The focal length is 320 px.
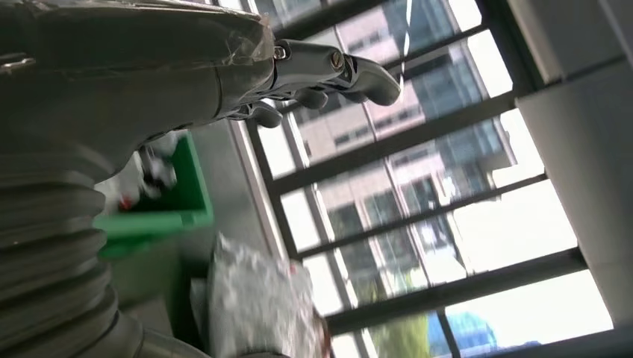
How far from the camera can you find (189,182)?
0.396 meters
